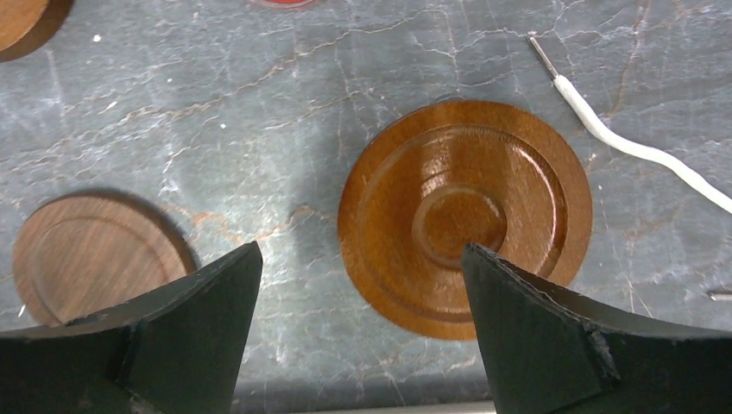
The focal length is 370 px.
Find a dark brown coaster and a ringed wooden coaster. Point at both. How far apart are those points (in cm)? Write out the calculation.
Dark brown coaster: at (34, 26), depth ≈ 14.8 cm
Ringed wooden coaster: at (466, 176), depth ≈ 15.8 cm
Gap across the image ≈ 18.5 cm
Depth gap = 15.8 - 14.8 = 1.0 cm
Distance = √(gap across the image² + depth gap²) = √(18.5² + 1.0²) = 18.5 cm
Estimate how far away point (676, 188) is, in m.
0.163
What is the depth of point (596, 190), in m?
0.165
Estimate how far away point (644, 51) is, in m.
0.150
